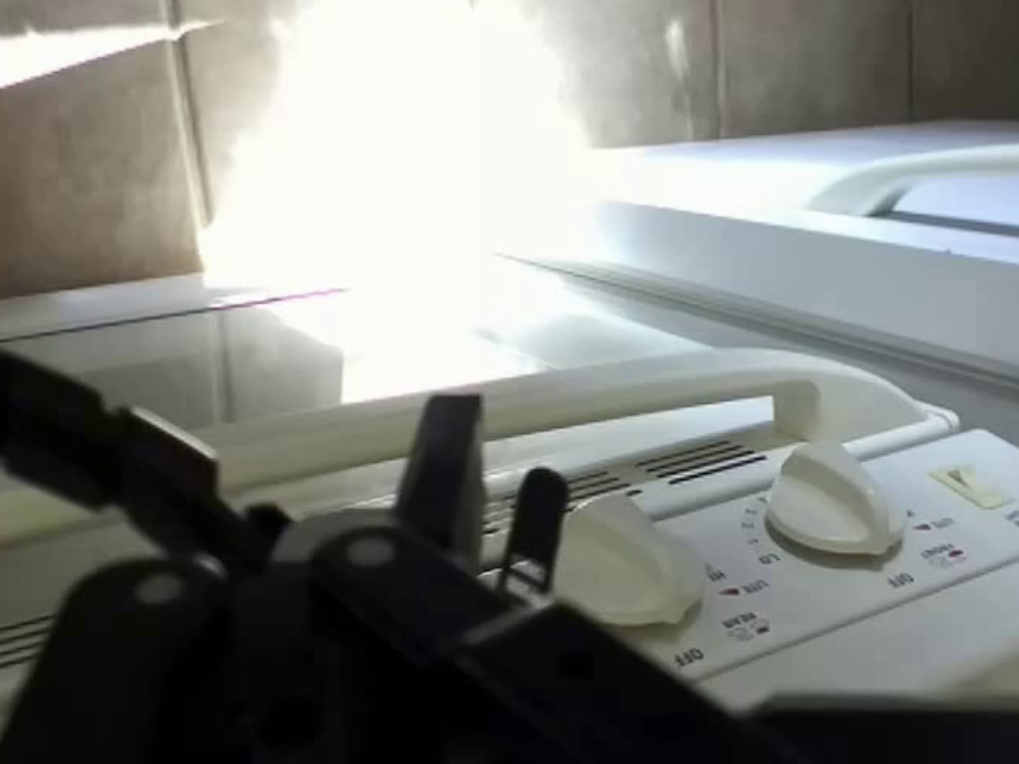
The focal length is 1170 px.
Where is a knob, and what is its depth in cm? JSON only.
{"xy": [827, 511], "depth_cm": 41.6}
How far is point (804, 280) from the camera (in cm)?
66.2
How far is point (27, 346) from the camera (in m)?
0.91
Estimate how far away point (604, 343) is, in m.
0.86
